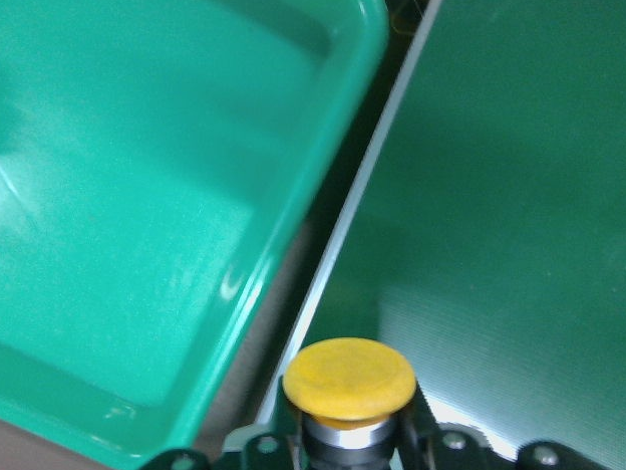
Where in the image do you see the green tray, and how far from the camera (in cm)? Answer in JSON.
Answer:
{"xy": [139, 196], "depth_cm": 22.4}

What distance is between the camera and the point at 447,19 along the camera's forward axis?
152mm

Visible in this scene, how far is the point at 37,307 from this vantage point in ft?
0.77

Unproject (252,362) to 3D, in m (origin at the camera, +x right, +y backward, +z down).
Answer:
(-0.032, -0.245, 0.067)

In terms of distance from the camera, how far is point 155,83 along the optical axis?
214 millimetres

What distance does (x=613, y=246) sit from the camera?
0.17 meters

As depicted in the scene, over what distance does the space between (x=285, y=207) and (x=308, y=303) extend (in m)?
0.05

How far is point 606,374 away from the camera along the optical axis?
0.576 ft

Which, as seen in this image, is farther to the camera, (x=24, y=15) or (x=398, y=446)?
(x=24, y=15)

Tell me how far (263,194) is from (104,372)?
125 mm

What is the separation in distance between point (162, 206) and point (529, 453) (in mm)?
182

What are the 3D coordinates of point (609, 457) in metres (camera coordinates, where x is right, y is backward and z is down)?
(0.116, -0.182, 0.087)

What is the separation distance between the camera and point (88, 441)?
0.740ft

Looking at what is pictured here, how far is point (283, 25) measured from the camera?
208 millimetres

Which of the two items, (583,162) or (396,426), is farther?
(583,162)

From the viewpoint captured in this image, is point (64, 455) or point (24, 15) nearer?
point (24, 15)

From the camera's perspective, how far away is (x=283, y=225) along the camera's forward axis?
0.20 metres

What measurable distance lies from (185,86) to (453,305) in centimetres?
15.1
